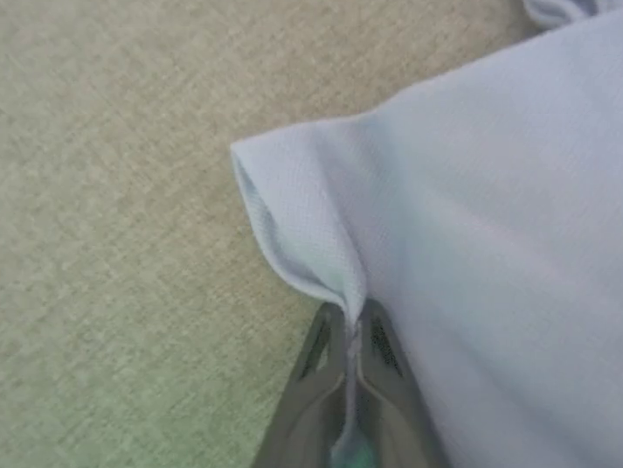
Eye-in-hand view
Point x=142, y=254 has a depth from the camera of 115 mm.
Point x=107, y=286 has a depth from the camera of 114 mm.
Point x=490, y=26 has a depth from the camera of 126 mm.
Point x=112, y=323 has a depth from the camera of 111 mm.
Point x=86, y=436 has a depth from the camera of 104 mm.
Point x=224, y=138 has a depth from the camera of 123 mm.
